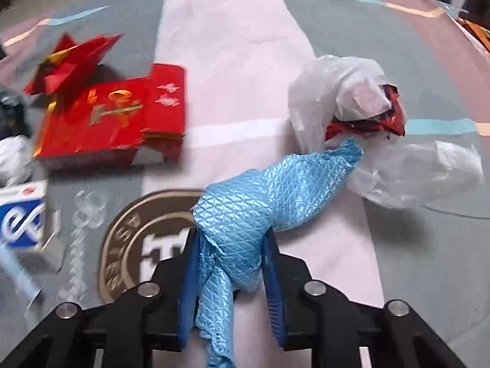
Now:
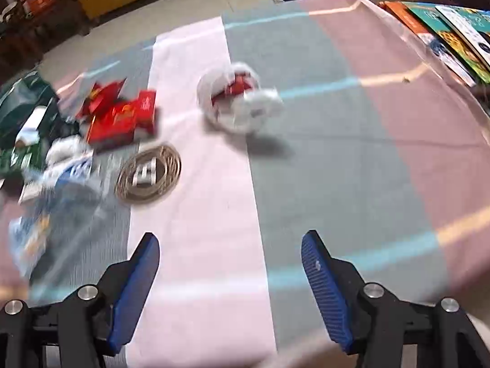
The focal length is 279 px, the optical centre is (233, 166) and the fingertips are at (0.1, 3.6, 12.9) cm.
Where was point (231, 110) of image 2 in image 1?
[370, 158]
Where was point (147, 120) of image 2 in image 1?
[173, 132]
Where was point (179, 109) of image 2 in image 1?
[225, 115]
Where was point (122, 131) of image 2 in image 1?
[113, 145]
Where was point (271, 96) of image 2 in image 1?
[470, 156]
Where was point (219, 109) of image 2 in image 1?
[338, 148]
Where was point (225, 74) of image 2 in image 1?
[370, 83]
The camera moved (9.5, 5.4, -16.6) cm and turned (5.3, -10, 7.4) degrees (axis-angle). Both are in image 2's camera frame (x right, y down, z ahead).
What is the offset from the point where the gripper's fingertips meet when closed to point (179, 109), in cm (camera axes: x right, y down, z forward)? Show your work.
Same point in image 1: (225, 115)
Lens distortion: small
With the camera's turn undone = (225, 115) rotated by (-5.3, 10, -7.4) degrees = (269, 139)
Parallax in x = 269 − 179 = 90 px
Pixels from centre = 269 − 233 = 36 px
Depth = (focal length × move right − pixels from centre × move ahead) / parallax = (279 × 9.5 − 36 × (-16.6)) / 90 = (2650.5 − (-597.6)) / 90 = 3248.1 / 90 = 36.1 cm
Right of the camera ≈ -7.2 cm
Down from the camera ≈ -7.5 cm
Offset = (right, down, depth) − fingertips = (-7.2, -7.5, 36.1) − (0.1, 3.6, 12.9) = (-7.3, -11.1, 23.2) cm
Would the fingertips close on that exact spot? no
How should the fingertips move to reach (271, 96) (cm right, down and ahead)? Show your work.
Same point in image 1: (470, 156)
Lens distortion: too large to triangulate
Estimated depth ≈ 24.1 cm
Right of the camera ≈ 3.3 cm
Down from the camera ≈ -6.2 cm
Offset = (right, down, depth) − fingertips = (3.3, -6.2, 24.1) − (0.1, 3.6, 12.9) = (3.2, -9.8, 11.2) cm
Would the fingertips close on that exact spot? no
